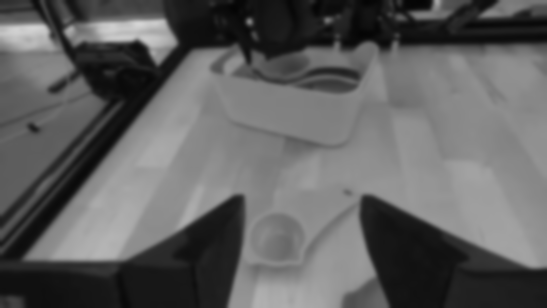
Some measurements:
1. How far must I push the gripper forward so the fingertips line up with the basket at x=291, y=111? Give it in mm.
230 mm.
